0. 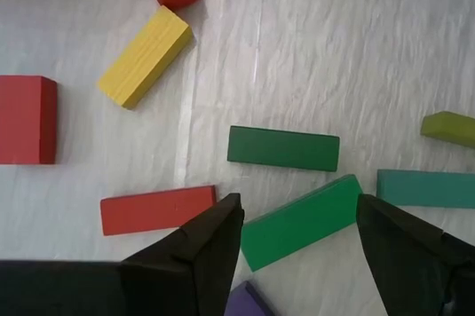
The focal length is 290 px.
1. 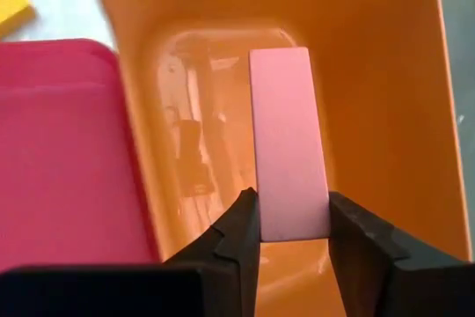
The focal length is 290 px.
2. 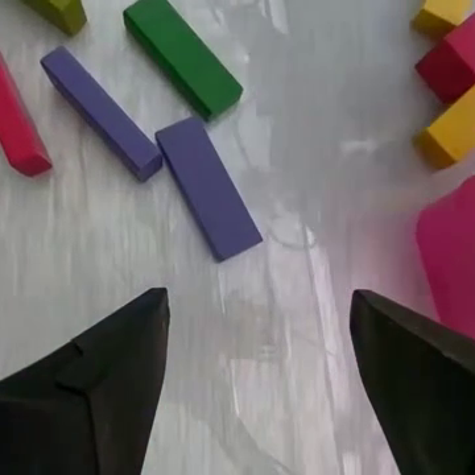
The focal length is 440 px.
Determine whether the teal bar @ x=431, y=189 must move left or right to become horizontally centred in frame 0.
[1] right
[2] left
2
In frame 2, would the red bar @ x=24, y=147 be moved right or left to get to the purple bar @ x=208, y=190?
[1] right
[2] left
1
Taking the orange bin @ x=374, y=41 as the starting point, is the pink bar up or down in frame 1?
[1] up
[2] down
2
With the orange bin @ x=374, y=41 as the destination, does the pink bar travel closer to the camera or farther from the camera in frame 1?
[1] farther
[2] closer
1
